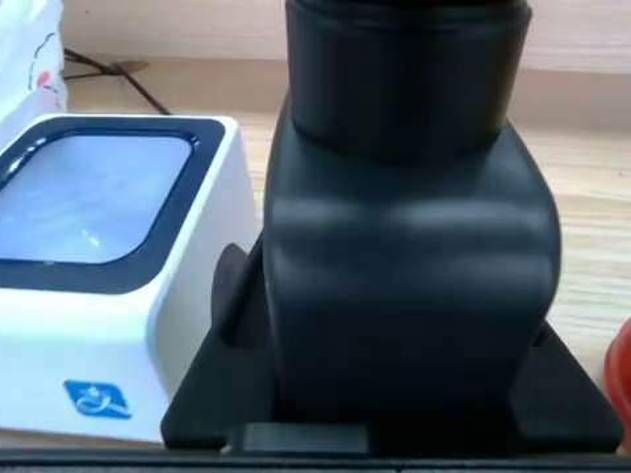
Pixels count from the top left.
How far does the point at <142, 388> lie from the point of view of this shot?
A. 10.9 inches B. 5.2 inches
B

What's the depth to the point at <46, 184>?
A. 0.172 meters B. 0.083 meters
A

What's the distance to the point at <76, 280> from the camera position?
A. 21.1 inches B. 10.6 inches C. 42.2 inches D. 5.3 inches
D

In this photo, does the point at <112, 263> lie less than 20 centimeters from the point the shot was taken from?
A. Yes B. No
A

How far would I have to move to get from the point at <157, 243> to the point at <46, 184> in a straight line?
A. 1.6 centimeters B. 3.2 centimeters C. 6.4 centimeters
C

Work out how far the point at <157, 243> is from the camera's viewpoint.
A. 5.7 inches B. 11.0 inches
A

